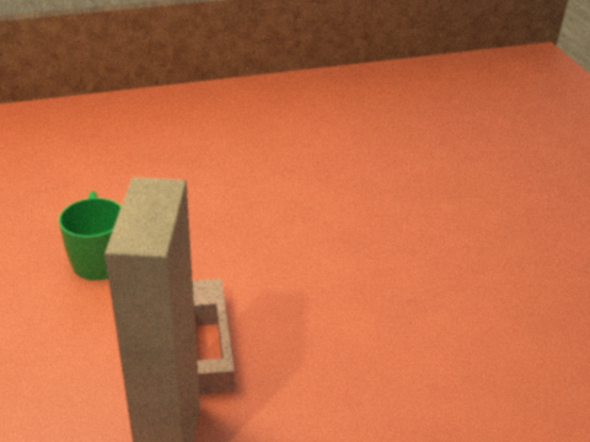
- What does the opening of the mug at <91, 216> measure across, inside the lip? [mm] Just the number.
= 66
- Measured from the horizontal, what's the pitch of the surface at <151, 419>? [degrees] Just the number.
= 90
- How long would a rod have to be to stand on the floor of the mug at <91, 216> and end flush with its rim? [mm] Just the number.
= 59
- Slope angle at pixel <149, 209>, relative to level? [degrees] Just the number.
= 0
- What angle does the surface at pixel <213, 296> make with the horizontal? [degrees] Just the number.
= 0
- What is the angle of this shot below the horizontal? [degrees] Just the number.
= 37
